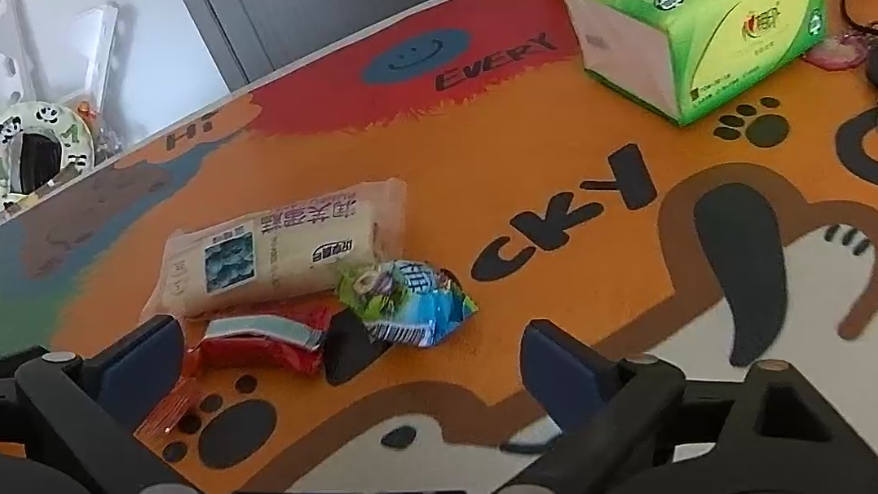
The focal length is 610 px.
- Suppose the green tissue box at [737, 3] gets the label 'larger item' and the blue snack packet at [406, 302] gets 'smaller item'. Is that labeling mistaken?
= no
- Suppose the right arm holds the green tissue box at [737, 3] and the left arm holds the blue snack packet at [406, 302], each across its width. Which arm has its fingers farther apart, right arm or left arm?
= right arm
